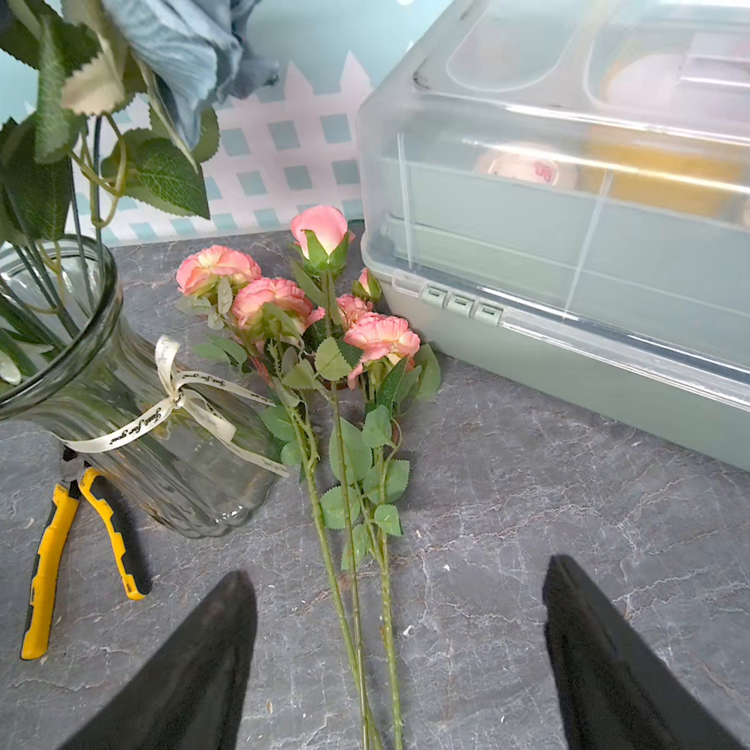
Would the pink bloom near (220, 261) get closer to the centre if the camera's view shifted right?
no

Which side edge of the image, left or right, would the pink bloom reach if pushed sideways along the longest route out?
right

